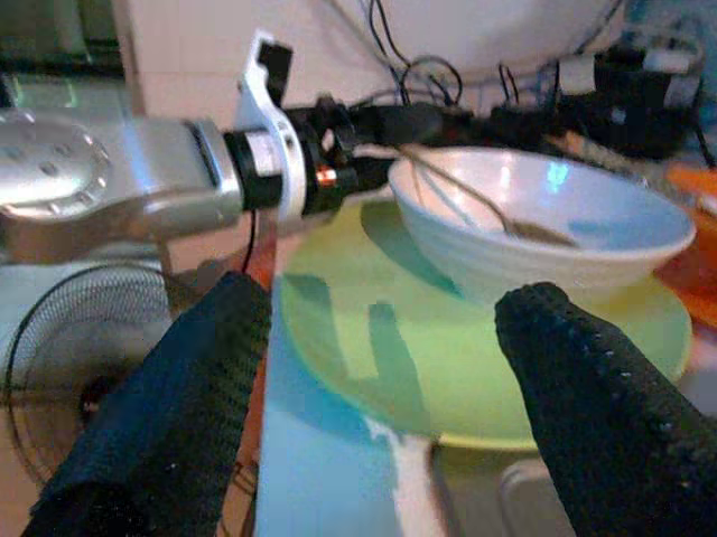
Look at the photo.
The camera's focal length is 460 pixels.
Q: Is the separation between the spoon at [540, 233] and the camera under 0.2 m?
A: No.
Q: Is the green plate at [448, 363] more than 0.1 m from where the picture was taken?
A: Yes.
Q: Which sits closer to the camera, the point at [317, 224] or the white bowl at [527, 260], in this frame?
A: white bowl at [527, 260]
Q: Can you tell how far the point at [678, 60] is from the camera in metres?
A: 0.536
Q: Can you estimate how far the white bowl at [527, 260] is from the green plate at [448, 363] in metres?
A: 0.064
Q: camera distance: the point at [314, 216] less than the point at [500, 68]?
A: Yes.
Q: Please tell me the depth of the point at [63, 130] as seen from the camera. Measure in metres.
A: 0.194
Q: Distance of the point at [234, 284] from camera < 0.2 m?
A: Yes.
